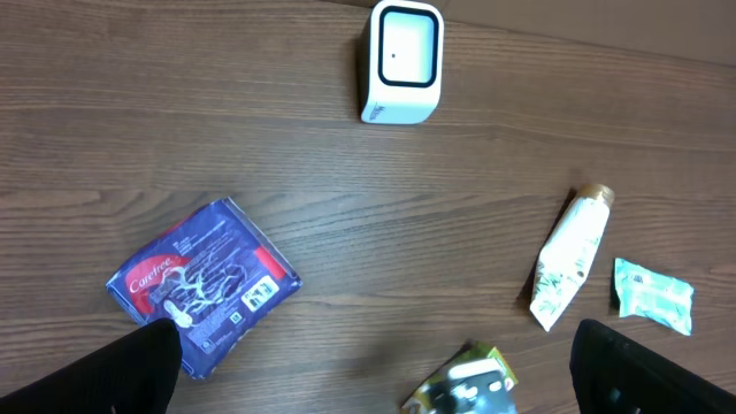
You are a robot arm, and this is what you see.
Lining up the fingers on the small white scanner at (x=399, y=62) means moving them 1.3 inches right and 1.3 inches up.
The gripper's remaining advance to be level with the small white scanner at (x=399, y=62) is 15.0 inches.
